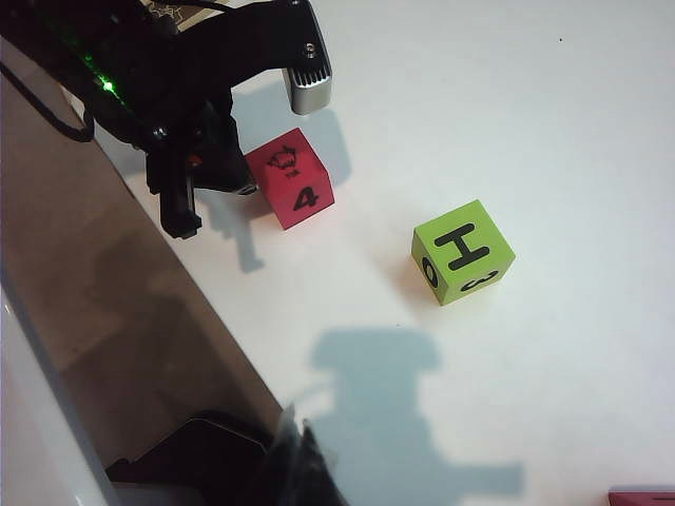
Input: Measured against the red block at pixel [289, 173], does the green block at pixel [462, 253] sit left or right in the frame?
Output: Right
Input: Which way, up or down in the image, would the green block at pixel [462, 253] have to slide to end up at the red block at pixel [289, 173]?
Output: Up
